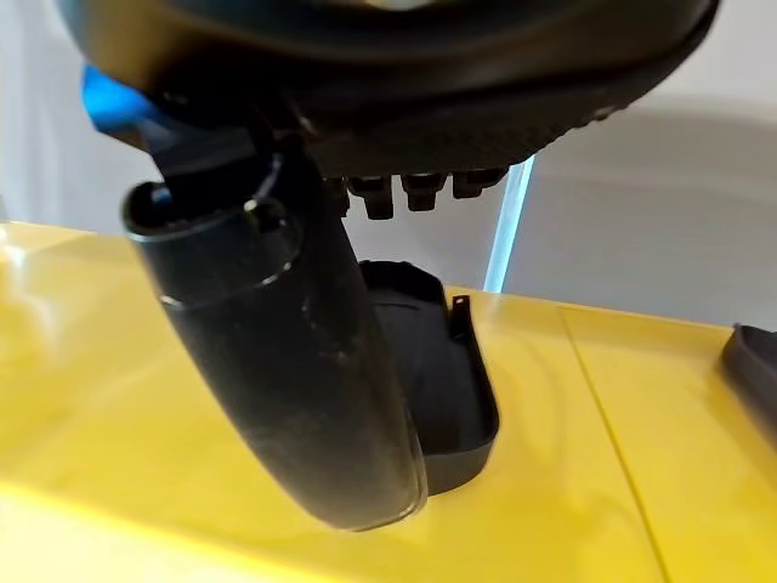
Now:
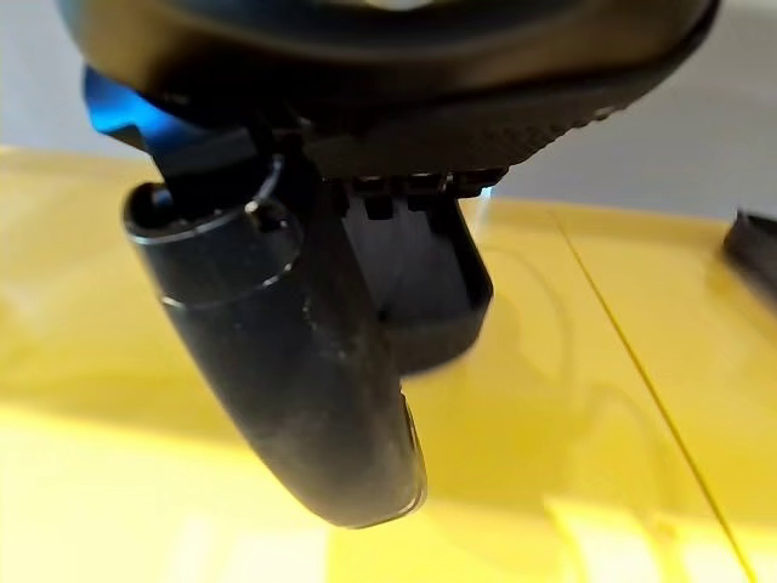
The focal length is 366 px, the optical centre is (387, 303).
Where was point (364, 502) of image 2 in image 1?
on the gripper
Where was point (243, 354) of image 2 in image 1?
on the gripper
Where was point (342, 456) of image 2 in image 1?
on the gripper
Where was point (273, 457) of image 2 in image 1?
on the gripper
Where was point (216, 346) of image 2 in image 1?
on the gripper
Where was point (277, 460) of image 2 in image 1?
on the gripper
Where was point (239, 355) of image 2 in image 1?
on the gripper
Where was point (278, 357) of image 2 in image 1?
on the gripper
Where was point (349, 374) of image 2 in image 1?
on the gripper
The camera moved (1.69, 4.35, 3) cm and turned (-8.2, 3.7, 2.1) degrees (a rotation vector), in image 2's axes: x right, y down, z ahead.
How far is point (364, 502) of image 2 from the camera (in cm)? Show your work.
In image 1: it moves with the camera, so can't triangulate
Depth by eye ≈ 8.0 cm
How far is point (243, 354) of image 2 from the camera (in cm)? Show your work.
In image 1: it moves with the camera, so can't triangulate
Depth by eye ≈ 5.8 cm
